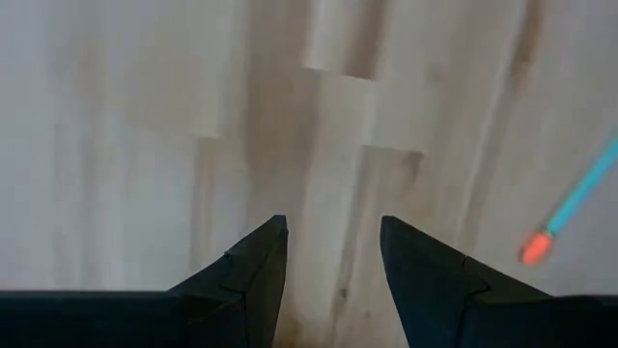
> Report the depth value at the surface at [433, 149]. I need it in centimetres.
20.9 centimetres
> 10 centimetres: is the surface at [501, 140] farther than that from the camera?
Yes
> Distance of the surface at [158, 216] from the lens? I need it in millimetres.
188 millimetres
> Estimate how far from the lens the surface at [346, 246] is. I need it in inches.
8.5 inches
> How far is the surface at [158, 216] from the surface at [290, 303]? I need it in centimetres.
10.6 centimetres
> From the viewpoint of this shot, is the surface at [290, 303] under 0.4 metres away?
Yes
